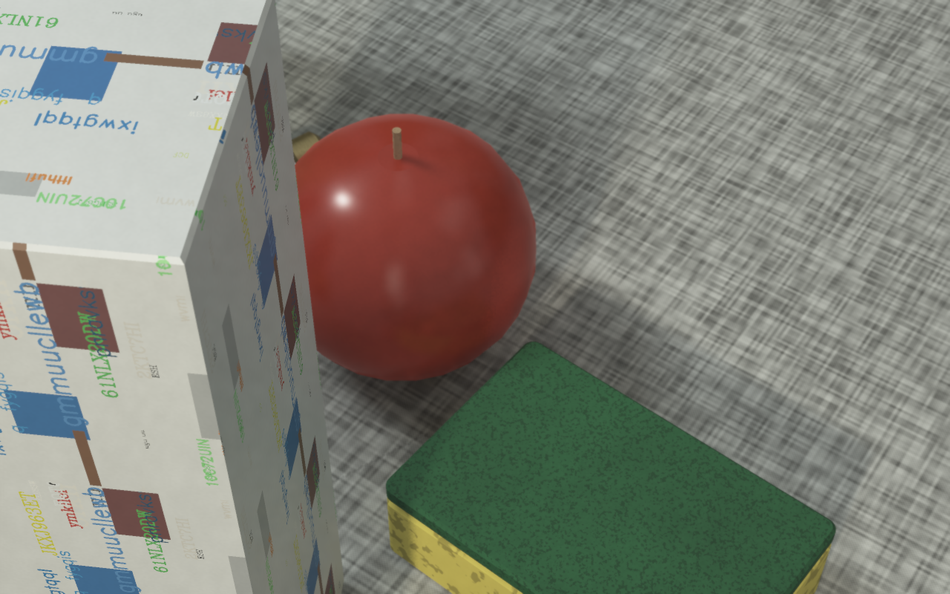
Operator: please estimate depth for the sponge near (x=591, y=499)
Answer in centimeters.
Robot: 40.9
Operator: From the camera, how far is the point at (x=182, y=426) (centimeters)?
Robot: 26.4
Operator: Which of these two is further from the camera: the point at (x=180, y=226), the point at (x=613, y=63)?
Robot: point at (x=613, y=63)
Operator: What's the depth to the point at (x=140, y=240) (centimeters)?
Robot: 23.4
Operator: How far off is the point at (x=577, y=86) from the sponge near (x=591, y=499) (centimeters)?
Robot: 20.8
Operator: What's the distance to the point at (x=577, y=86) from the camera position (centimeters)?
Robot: 56.9
